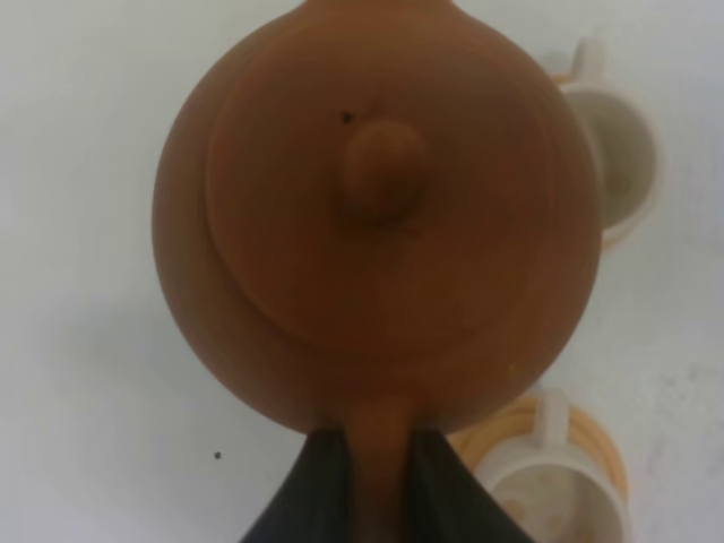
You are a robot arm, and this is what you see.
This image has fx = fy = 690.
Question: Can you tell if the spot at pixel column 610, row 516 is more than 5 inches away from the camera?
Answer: yes

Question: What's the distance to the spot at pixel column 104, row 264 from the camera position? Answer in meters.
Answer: It's about 0.298 meters away.

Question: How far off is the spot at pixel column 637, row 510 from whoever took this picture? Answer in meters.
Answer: 0.259 meters, roughly.

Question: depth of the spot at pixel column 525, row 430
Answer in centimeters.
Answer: It's about 24.9 centimeters away.

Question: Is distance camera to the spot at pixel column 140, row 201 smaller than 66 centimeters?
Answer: yes

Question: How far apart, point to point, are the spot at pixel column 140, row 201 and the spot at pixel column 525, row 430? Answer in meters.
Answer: I get 0.180 meters.

